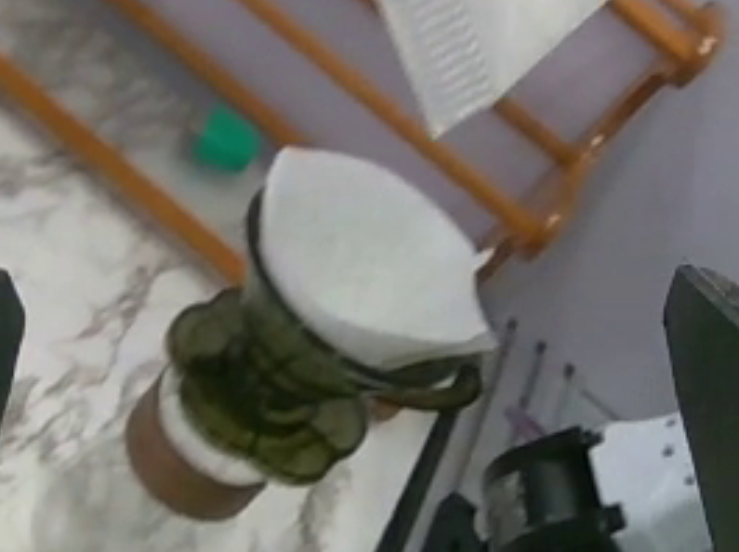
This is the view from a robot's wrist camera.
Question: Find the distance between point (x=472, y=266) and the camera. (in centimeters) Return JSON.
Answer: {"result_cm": 44.2}

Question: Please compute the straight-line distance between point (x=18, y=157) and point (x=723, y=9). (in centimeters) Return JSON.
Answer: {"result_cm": 45.6}

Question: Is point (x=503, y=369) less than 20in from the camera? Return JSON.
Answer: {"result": false}

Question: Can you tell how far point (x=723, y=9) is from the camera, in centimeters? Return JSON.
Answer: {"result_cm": 67.6}

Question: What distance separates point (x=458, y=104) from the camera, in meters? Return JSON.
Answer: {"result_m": 0.134}

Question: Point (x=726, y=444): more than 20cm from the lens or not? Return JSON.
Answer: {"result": false}

